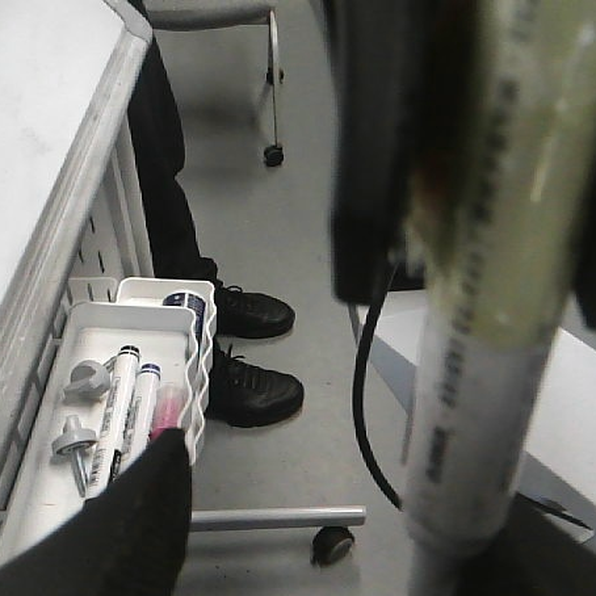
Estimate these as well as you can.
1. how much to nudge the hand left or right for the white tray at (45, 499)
144 mm left
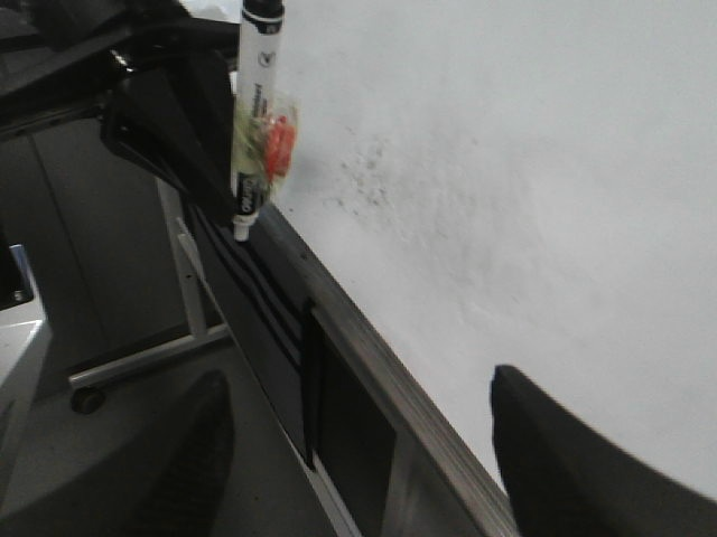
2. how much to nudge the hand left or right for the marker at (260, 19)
35 mm left
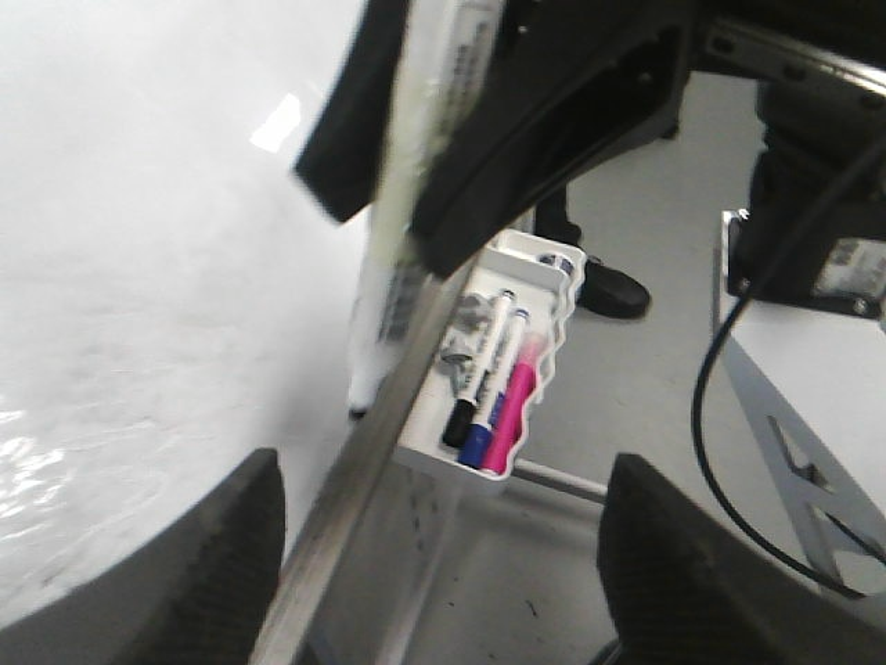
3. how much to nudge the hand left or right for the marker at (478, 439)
27 mm right
